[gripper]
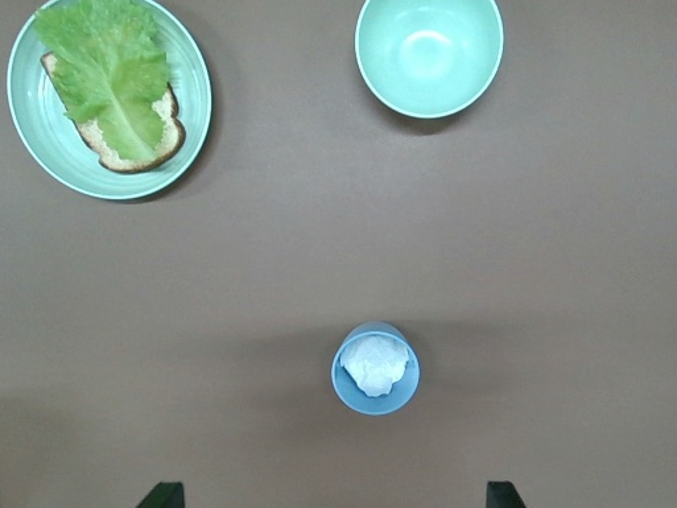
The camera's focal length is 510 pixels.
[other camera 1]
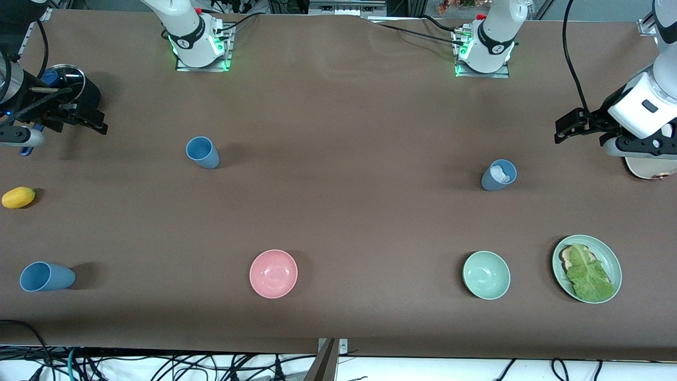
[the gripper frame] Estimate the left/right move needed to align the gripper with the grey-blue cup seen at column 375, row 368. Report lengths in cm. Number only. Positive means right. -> 1.5
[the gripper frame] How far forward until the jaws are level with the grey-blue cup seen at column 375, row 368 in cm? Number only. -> 34.6
